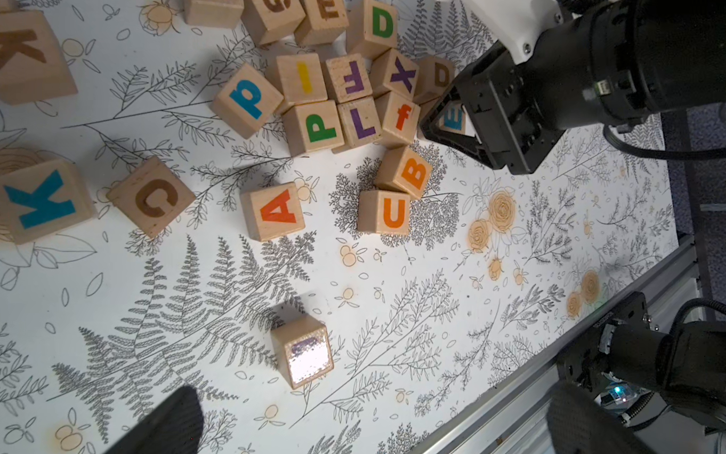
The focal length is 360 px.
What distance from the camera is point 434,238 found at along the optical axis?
32.3 cm

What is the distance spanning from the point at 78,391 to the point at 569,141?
493 millimetres

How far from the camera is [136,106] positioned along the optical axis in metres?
0.209

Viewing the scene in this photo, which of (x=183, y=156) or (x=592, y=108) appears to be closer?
(x=592, y=108)

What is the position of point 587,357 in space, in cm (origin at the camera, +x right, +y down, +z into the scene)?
(26.6, 14.3, 43.0)

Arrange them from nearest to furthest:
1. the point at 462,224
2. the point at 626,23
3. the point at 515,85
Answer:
the point at 626,23 → the point at 515,85 → the point at 462,224

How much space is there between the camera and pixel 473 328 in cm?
34.8

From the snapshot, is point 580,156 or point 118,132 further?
point 580,156

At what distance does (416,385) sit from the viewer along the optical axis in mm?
317

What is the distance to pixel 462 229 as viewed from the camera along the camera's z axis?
1.112ft

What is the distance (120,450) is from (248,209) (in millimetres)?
159

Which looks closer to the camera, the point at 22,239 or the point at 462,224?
the point at 22,239

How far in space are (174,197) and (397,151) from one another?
157mm

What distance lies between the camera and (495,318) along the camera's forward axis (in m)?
0.364

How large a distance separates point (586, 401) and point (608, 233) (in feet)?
1.556

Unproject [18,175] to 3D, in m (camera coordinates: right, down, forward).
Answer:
(-0.154, -0.022, 0.164)

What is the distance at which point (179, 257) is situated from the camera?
224 mm

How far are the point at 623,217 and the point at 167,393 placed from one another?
55.5 centimetres

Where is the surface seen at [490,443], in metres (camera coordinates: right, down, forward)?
(0.126, 0.197, 0.368)

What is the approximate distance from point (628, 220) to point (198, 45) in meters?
0.555

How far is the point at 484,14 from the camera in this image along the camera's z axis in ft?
0.656

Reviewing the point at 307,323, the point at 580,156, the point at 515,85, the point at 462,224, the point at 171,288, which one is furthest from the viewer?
the point at 580,156

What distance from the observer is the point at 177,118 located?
0.719 feet
